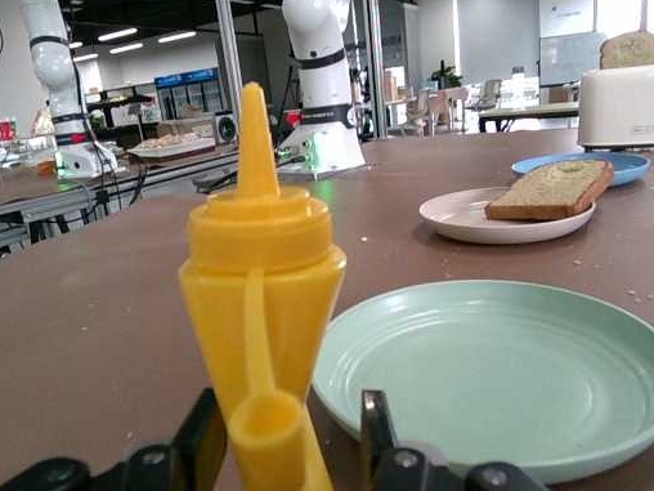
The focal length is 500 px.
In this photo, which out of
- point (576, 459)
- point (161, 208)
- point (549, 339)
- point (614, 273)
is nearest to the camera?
point (576, 459)

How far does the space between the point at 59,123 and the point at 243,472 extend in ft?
5.725

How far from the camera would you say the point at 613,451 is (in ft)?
0.638

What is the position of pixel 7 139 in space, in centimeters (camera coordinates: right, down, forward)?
(-120.7, -39.8, 186.0)

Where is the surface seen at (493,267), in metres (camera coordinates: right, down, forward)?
(0.158, 0.021, 0.473)

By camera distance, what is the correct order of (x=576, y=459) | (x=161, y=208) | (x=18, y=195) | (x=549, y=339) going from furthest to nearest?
(x=18, y=195)
(x=161, y=208)
(x=549, y=339)
(x=576, y=459)

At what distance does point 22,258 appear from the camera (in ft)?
2.295

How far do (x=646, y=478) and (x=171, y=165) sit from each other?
1.744 meters

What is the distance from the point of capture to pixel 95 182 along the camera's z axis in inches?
60.38

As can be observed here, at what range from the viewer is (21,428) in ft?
0.998

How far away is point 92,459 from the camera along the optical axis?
271 millimetres

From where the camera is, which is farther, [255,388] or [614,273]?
[614,273]

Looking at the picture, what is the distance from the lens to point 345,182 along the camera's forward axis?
1000mm

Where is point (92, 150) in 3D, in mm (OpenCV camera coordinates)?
(-755, -307, 1591)

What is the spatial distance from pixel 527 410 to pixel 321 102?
90.3 cm

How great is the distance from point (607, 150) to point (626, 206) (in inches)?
18.40

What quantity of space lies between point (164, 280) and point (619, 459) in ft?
1.492

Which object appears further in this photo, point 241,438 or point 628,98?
point 628,98

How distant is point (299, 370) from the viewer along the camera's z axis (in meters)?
0.118

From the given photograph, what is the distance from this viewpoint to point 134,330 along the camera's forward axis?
426 mm

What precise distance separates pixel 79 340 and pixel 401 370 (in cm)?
27.6

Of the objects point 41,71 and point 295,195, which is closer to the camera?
point 295,195

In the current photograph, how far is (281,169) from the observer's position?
112.9cm
